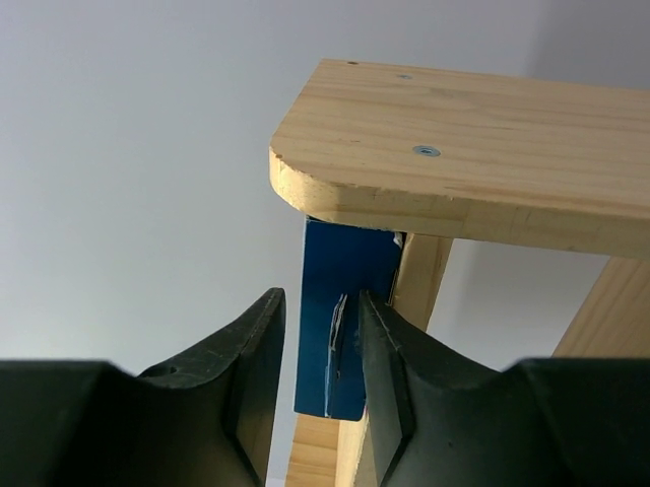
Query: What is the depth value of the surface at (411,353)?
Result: The camera is 8.4cm from the surface at (411,353).
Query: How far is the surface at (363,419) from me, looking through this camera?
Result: It's about 19.2cm away.
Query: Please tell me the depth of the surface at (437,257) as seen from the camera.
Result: The depth is 13.3cm.
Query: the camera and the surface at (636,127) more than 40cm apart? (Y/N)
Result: N
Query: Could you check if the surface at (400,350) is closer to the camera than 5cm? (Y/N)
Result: N
